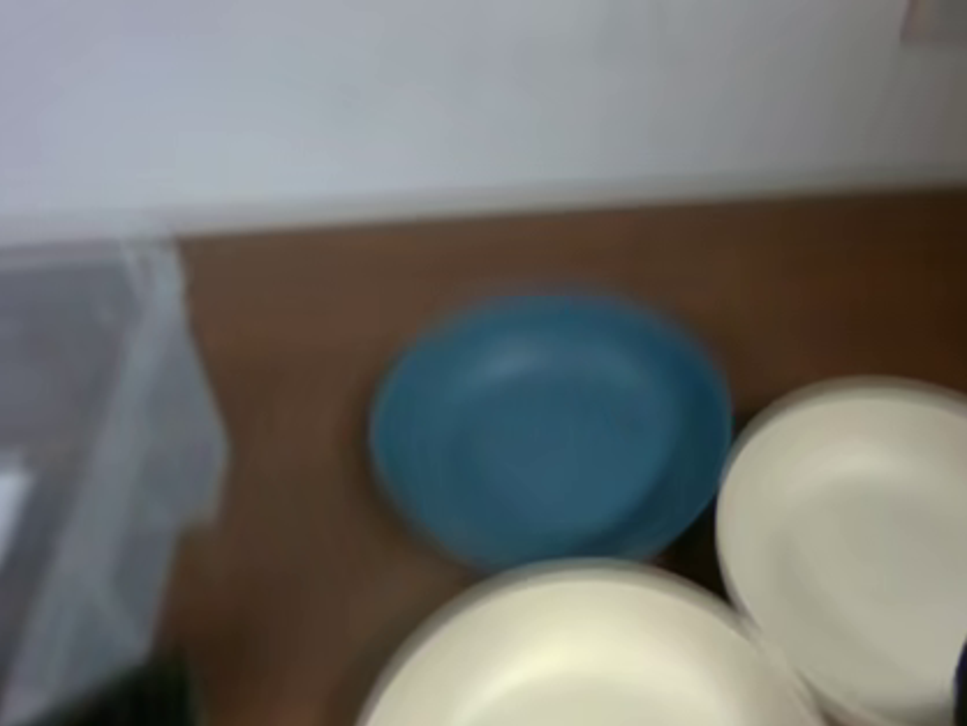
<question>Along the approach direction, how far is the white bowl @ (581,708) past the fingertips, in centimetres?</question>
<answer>20.0 centimetres</answer>
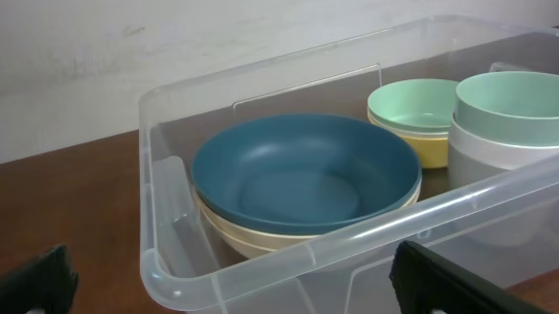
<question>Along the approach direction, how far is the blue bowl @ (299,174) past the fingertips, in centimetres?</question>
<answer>24.6 centimetres</answer>
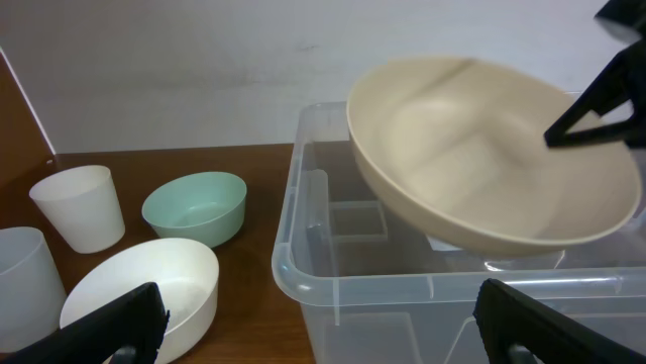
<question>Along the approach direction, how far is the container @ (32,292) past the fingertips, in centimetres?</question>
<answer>12.2 centimetres</answer>
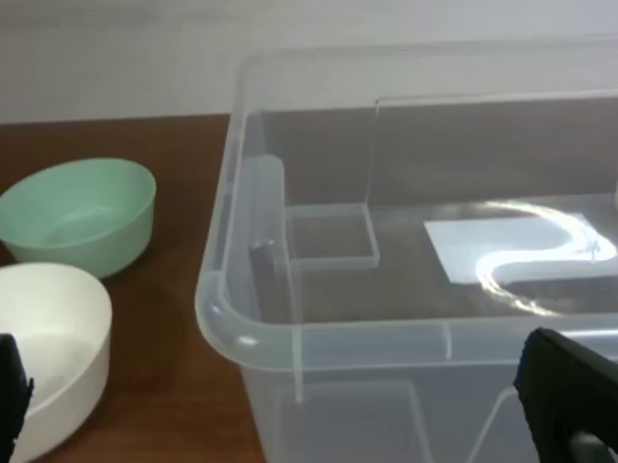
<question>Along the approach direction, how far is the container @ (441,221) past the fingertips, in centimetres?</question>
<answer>28.3 centimetres</answer>
